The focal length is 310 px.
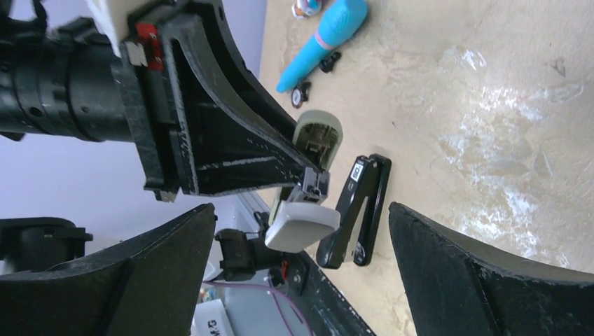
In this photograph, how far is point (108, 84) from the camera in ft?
0.483

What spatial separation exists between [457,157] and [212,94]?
241 millimetres

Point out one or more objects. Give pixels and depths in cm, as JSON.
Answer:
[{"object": "stapler", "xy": [359, 191], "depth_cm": 35.4}]

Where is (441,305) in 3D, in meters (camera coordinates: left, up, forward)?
(-0.042, -0.041, 0.092)

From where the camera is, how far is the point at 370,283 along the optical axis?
40.2 centimetres

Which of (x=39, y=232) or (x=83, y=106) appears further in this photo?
(x=39, y=232)

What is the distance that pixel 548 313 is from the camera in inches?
2.07

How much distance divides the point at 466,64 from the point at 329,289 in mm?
366

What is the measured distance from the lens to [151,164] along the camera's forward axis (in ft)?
0.531

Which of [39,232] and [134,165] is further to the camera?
[134,165]

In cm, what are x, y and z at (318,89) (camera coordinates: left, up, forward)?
(-2.5, 13.1, 48.4)

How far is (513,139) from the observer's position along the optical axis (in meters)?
0.246

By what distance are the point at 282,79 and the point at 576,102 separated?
0.397m

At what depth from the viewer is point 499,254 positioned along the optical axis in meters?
0.084

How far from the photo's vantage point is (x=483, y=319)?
7.1 cm

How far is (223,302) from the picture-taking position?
1005 mm

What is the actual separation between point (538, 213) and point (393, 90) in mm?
190

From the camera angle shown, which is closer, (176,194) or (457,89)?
(176,194)
